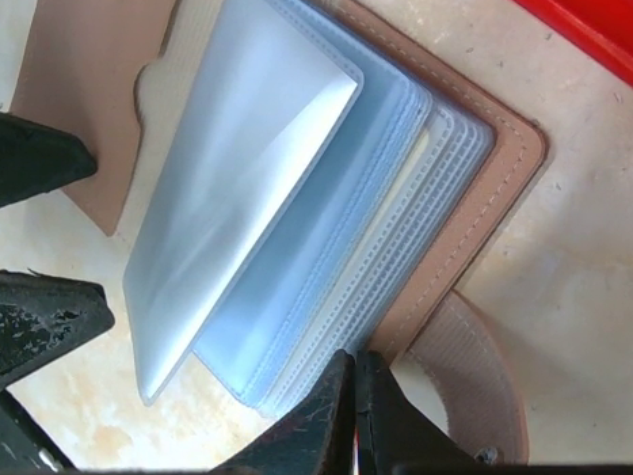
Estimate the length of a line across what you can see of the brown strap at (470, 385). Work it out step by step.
Physical span ≈ 1.8 cm
Opposite edges: (442, 400), (507, 368)
Span in pixels = √((507 − 442)² + (400 − 368)²) = 72 px
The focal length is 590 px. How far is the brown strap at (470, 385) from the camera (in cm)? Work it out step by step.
Distance = focal length × physical span / span in pixels = 590 × 1.8 / 72 = 14.8 cm
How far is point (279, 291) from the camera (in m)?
0.15
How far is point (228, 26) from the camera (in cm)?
14.0
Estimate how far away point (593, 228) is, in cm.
12.1
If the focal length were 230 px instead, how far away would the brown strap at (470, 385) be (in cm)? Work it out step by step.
Distance = focal length × physical span / span in pixels = 230 × 1.8 / 72 = 5.8 cm
